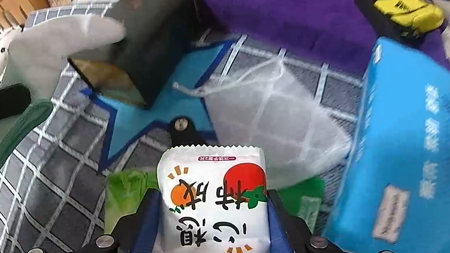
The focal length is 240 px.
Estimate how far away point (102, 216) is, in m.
0.17
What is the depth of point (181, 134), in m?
0.19
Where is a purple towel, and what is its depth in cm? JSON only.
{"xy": [304, 10], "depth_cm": 24.0}
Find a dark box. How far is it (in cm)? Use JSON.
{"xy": [130, 71], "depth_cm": 17.3}
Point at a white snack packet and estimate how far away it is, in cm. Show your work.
Position in the image: (214, 214)
Edge pixels: (161, 203), (267, 211)
Size in pixels = √((267 − 161)² + (211 − 203)²) = 106 px
True size ≈ 4.8 cm
Depth = focal length × true size ÷ size in pixels = 240 × 4.8 ÷ 106 = 10.9 cm
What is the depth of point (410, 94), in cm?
11.4
